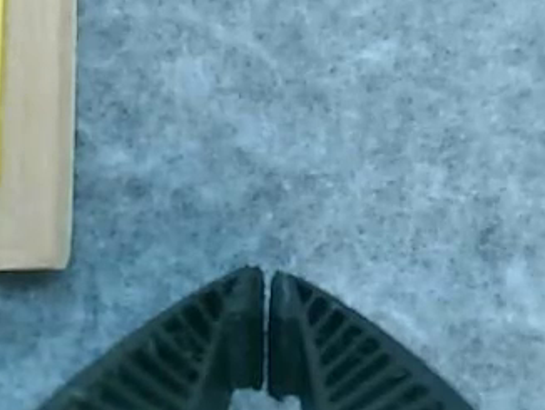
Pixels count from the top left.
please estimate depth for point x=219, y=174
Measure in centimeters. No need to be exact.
Depth: 14 centimeters.
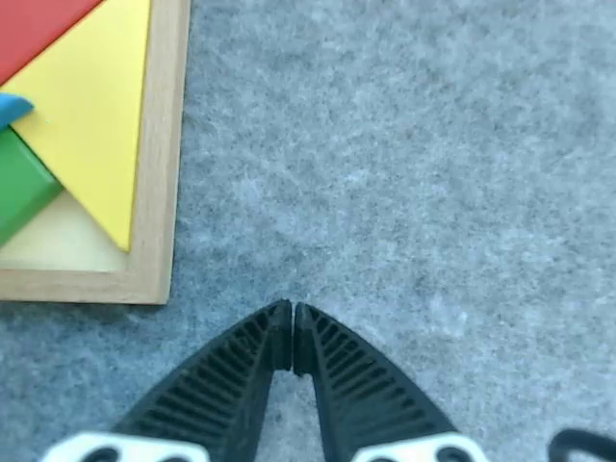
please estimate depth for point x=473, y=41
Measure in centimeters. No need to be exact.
Depth: 15 centimeters.
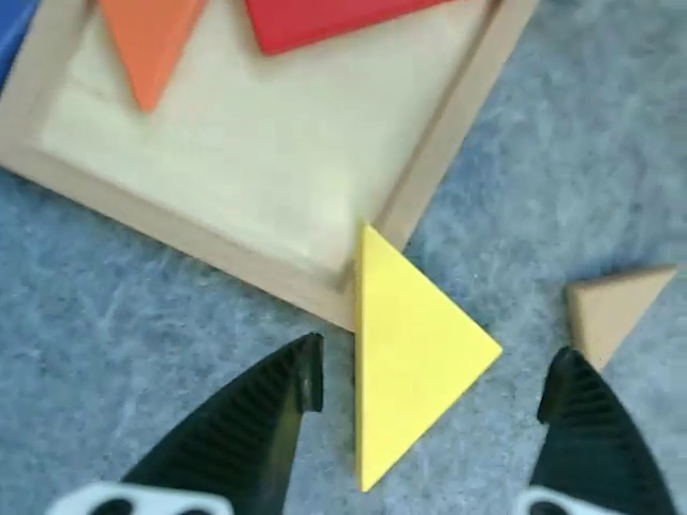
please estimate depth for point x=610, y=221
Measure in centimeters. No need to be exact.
Depth: 16 centimeters.
